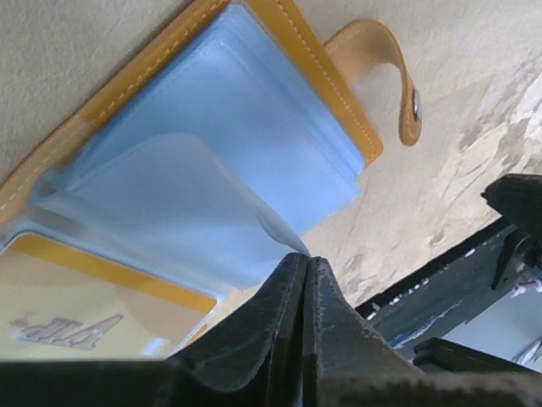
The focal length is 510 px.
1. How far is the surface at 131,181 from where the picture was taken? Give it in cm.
14.0 cm
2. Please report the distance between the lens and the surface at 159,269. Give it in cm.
17.2 cm
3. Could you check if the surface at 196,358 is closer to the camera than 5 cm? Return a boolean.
False
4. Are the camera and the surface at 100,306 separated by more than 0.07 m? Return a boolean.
True
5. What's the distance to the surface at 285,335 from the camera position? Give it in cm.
8.7 cm
